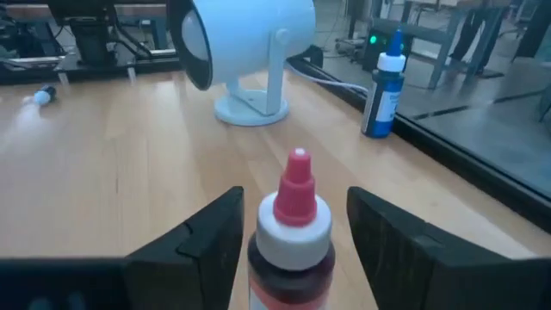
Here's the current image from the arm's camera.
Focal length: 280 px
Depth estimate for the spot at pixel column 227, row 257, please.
Around 8 centimetres.

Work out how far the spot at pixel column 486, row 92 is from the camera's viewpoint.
Roughly 271 centimetres.

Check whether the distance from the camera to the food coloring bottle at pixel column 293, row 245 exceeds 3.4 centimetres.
Yep.

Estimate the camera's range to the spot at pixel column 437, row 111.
It's 231 centimetres away.

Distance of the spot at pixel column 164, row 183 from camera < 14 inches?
Yep.

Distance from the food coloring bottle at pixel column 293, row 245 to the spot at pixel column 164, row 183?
About 20 centimetres.

